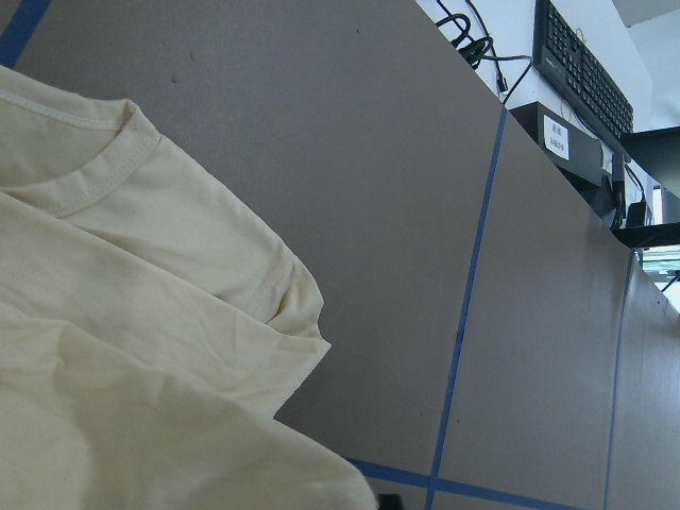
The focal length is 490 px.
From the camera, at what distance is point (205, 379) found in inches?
11.13

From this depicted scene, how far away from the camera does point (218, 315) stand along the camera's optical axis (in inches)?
11.45

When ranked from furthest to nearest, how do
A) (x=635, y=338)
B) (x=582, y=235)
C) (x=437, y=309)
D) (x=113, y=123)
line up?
1. (x=635, y=338)
2. (x=582, y=235)
3. (x=437, y=309)
4. (x=113, y=123)

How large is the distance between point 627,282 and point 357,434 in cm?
61.5

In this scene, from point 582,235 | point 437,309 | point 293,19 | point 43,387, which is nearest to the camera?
point 43,387

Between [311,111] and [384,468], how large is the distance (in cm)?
27.7

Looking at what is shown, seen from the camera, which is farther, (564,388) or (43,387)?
(564,388)

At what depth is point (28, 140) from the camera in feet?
0.773

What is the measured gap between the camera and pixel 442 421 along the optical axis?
1.440ft

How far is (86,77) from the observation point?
0.842ft

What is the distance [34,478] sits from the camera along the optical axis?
0.716ft

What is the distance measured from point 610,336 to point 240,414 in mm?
654

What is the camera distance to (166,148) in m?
0.280

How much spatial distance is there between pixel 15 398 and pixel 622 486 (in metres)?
0.791

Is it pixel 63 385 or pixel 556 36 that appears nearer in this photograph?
pixel 63 385

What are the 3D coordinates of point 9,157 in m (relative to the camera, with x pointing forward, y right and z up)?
(0.230, -0.155, 0.047)

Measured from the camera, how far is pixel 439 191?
46.1 cm

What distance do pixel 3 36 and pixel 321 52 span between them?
0.678ft

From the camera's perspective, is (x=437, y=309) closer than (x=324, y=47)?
No

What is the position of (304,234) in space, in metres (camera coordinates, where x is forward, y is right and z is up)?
(0.348, -0.025, 0.017)

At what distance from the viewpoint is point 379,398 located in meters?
0.388

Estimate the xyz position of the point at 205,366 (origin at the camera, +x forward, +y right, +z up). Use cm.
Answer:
(28.3, -7.7, -6.2)
